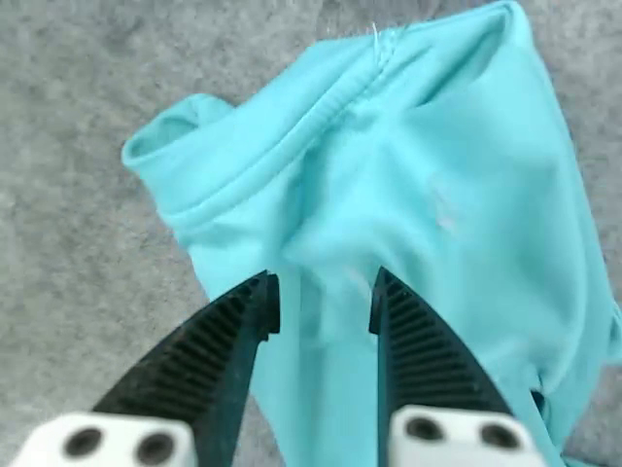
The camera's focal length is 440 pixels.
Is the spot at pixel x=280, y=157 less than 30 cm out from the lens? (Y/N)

Y

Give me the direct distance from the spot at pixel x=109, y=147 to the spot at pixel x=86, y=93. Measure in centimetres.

Around 1.9 cm

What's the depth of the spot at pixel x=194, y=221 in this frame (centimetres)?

Around 14.6 cm

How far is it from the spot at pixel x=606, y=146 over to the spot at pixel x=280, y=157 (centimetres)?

Around 11.6 cm

